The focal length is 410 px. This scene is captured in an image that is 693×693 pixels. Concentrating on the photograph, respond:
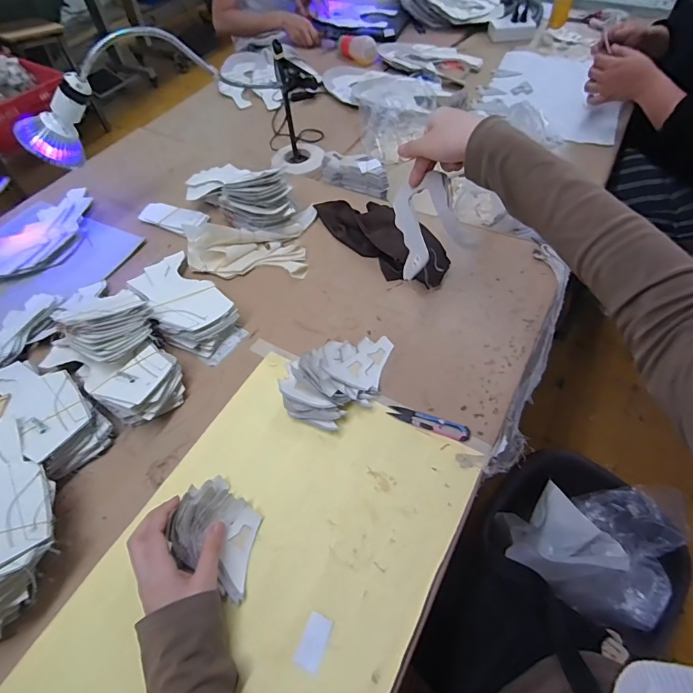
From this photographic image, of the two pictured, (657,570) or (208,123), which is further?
(208,123)

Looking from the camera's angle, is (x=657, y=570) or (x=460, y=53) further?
(x=460, y=53)

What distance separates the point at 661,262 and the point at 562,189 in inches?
3.91

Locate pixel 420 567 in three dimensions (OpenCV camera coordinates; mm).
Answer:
(75, 225, 421)

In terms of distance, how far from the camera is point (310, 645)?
387 mm

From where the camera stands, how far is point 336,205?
71.6 centimetres

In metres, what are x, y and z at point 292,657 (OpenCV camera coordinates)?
(-0.050, 0.288, 0.382)

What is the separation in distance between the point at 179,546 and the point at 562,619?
0.443 m

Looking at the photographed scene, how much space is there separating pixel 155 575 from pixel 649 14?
5.920 feet

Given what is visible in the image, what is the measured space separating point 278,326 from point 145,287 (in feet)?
0.699

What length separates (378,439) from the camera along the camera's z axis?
49.8cm

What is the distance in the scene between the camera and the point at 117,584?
1.294 ft

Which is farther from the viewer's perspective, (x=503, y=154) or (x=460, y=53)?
(x=460, y=53)

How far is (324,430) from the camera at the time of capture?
1.656 feet

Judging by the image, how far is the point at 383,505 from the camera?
1.503 feet

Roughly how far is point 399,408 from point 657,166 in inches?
34.02

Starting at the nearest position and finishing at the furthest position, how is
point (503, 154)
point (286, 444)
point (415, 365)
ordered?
point (503, 154)
point (286, 444)
point (415, 365)

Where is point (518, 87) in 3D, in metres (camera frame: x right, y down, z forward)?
(0.427, -0.644, 1.026)

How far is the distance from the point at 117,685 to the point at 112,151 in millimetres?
959

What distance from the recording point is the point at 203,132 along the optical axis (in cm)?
94.0

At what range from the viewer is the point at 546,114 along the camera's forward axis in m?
0.987

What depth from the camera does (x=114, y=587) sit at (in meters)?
0.393

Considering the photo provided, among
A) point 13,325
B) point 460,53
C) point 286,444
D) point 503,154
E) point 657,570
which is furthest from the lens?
point 460,53
